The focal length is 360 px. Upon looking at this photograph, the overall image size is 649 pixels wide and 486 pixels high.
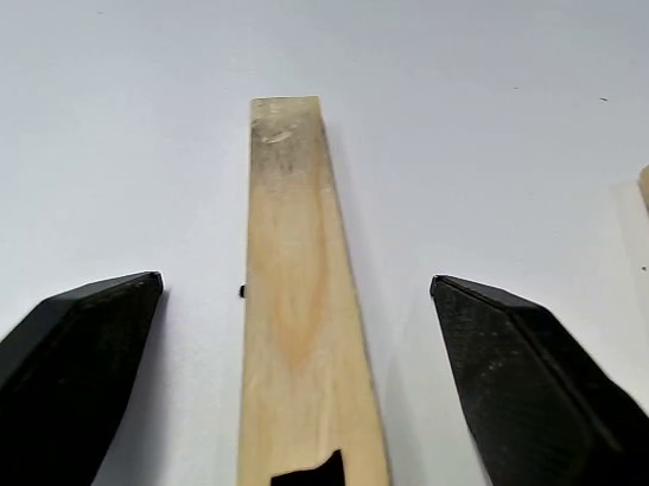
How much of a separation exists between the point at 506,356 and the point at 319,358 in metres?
0.036

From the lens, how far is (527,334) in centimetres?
6.3

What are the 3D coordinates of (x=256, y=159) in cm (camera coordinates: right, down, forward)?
(-2.1, -2.6, 11.2)

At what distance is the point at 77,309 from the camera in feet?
0.208

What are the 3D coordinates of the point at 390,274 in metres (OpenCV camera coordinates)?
(0.021, 0.010, 0.113)

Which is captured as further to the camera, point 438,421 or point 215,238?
point 215,238

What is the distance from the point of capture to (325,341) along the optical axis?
0.262 ft

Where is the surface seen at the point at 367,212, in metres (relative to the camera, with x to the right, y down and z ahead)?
(0.015, -0.010, 0.126)

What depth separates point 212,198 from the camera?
12.4 cm

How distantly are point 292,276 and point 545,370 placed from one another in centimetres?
5.4

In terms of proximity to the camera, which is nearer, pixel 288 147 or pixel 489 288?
pixel 489 288

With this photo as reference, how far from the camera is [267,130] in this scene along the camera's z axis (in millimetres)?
119

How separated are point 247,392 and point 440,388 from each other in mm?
46

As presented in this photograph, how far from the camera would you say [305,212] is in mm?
100

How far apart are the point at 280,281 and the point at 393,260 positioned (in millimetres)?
43

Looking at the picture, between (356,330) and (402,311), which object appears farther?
(402,311)

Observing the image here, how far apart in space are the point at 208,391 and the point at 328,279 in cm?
4.3

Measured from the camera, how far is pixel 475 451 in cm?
8.0

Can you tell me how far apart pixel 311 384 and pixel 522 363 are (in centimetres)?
3.9

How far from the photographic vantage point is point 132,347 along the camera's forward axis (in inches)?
2.99

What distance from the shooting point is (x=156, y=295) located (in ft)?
0.335
